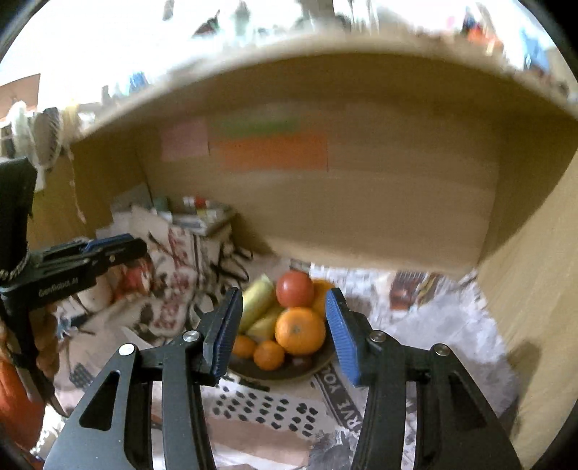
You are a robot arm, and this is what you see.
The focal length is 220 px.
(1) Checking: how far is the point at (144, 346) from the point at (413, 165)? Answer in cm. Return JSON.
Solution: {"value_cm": 50.7}
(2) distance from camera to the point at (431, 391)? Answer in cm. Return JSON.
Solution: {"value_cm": 4.7}
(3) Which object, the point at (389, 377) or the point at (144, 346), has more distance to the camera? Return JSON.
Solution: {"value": "point at (144, 346)"}
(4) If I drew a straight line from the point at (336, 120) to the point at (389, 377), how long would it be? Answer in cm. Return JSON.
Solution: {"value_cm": 35.2}
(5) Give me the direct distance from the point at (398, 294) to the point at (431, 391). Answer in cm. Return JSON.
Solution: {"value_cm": 36.5}
